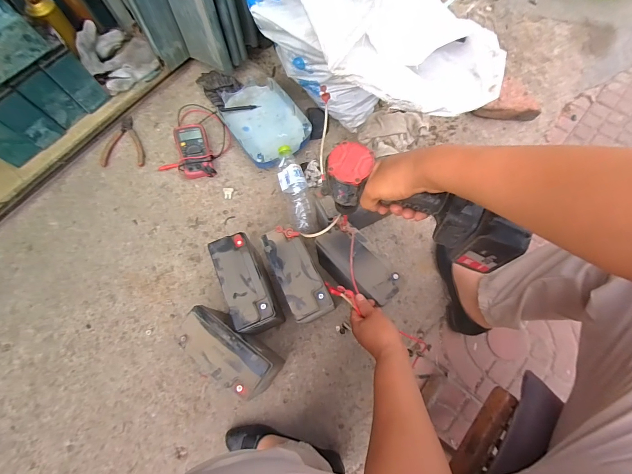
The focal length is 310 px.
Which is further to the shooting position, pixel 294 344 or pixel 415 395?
pixel 294 344

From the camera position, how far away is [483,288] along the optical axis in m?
0.604

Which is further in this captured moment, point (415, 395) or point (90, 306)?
point (90, 306)

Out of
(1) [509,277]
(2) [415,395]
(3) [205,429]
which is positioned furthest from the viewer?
(3) [205,429]

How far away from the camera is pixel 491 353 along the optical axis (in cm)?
70.0

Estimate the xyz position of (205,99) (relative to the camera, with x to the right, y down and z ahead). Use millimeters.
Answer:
(-308, -384, 862)

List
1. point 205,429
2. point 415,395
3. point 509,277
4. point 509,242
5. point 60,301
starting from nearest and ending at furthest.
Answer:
point 509,242
point 415,395
point 509,277
point 205,429
point 60,301

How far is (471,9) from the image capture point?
0.967 meters

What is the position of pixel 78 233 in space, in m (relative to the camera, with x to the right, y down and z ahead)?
(-0.583, -0.009, 0.760)

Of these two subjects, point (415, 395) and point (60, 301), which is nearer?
point (415, 395)

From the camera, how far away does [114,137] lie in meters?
0.821

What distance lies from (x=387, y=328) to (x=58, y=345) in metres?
0.723

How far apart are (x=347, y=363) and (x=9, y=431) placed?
72.1 cm

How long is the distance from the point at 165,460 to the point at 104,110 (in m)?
0.875

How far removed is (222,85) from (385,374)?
0.826 m

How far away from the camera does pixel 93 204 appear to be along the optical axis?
768 millimetres

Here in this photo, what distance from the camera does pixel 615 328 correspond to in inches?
14.50

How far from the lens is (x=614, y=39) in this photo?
3.054 feet

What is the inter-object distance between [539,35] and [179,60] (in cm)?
106.6

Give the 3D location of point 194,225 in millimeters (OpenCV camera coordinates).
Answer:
(-305, -28, 774)

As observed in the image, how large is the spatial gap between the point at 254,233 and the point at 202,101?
40.7 cm

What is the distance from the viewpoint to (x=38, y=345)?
67.2cm

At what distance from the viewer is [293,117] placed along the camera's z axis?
0.844m
